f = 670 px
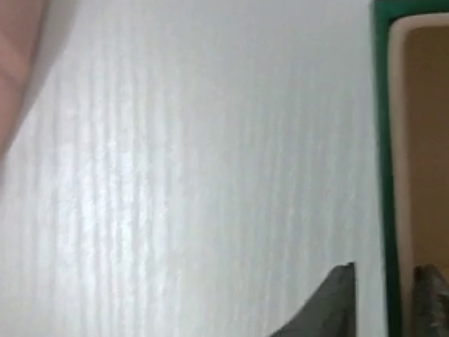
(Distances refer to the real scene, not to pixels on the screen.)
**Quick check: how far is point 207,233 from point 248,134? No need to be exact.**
3 centimetres.

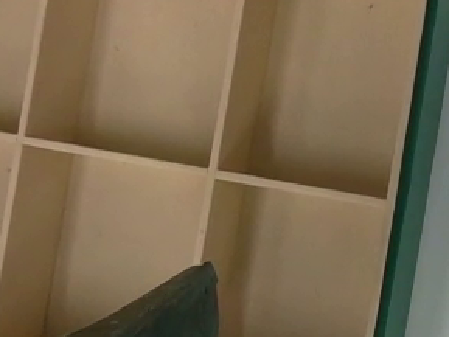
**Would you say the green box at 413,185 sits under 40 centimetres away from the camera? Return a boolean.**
True

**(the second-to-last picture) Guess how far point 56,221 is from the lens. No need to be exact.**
21 centimetres.

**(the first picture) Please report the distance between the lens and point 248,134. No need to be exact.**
19 centimetres.

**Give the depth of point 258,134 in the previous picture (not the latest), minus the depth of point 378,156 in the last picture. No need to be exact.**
-7 centimetres.

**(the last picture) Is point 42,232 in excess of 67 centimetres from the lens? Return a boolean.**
False

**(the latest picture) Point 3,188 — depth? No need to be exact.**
33 centimetres.

